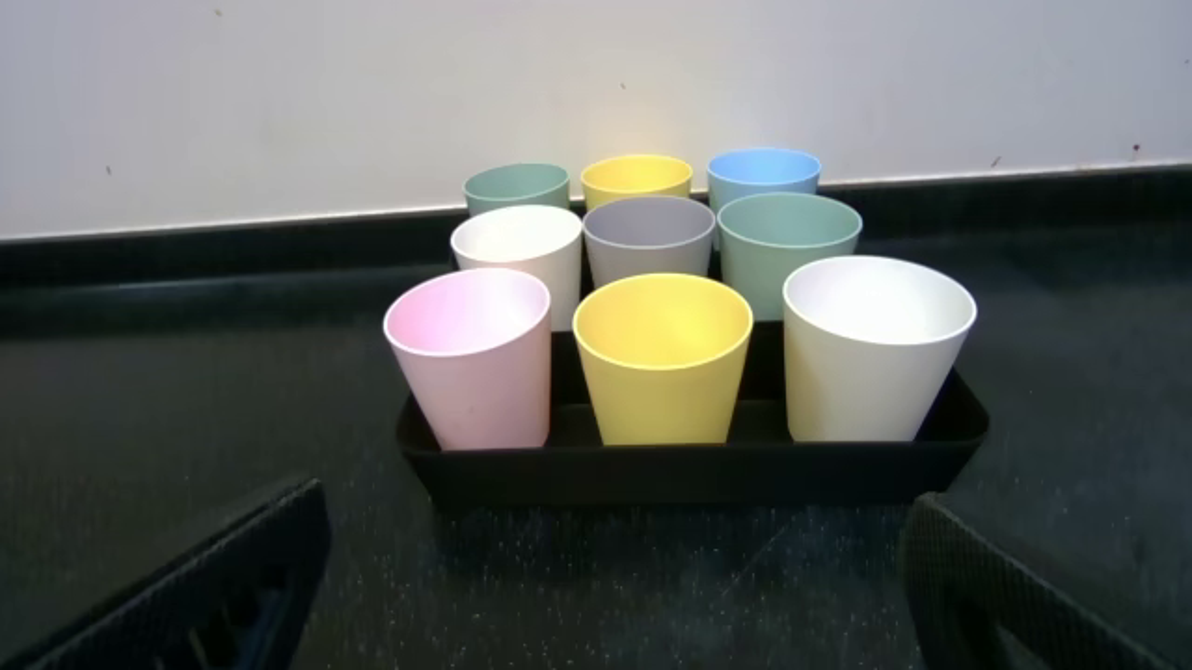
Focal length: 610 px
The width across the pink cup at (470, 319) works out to 6.4 centimetres.
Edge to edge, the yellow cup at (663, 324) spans 6.4 centimetres.
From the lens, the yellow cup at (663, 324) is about 28.9 centimetres away.
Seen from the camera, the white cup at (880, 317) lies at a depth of 28.2 centimetres.
